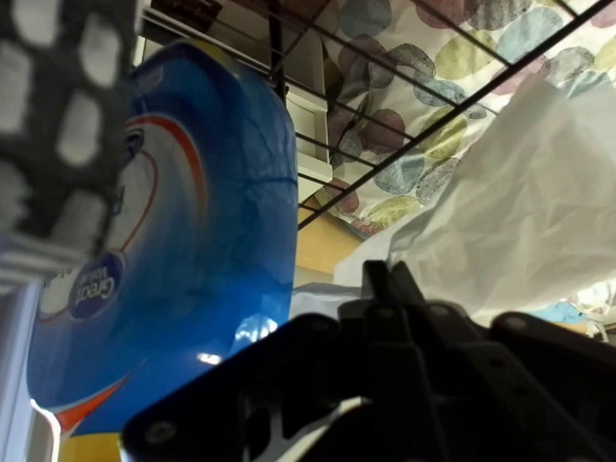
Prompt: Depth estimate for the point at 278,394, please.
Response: approx. 10.3 centimeters

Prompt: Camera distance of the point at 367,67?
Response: approx. 117.4 centimeters

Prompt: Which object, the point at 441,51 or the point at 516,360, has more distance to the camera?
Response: the point at 441,51

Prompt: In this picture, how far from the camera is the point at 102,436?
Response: approx. 13.8 centimeters

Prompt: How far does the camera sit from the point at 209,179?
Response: approx. 15.7 centimeters

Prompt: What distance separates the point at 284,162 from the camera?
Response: approx. 18.8 centimeters

